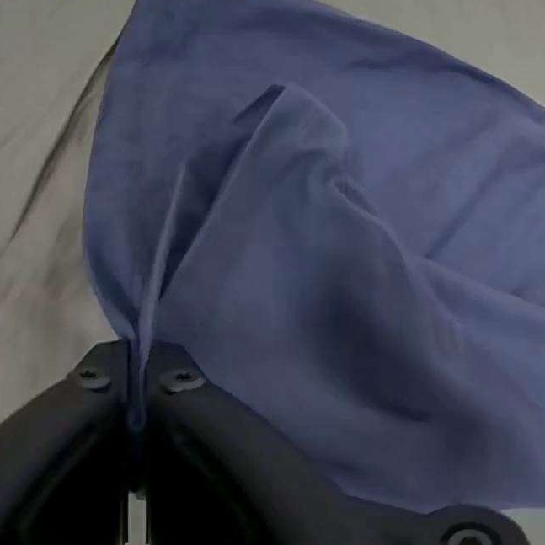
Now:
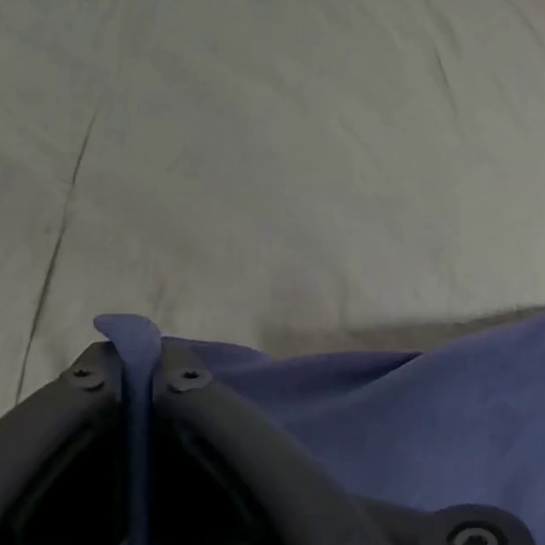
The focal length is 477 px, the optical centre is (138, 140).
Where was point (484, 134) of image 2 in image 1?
[481, 25]
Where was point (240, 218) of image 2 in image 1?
out of view
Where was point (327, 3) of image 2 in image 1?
out of view
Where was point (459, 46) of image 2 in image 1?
out of view
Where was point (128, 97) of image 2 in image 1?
out of view
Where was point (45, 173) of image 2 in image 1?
out of view
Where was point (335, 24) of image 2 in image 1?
out of view
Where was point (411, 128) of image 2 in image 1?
out of view
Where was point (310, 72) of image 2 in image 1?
out of view
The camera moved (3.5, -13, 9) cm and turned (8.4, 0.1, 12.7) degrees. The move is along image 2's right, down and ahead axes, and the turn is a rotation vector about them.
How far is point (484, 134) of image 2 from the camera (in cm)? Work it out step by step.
Same point in image 1: (481, 25)
Lens distortion: too large to triangulate
Depth ~ 33.6 cm
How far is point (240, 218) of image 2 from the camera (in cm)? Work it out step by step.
Same point in image 1: out of view, so can't triangulate
Depth ~ 26.1 cm
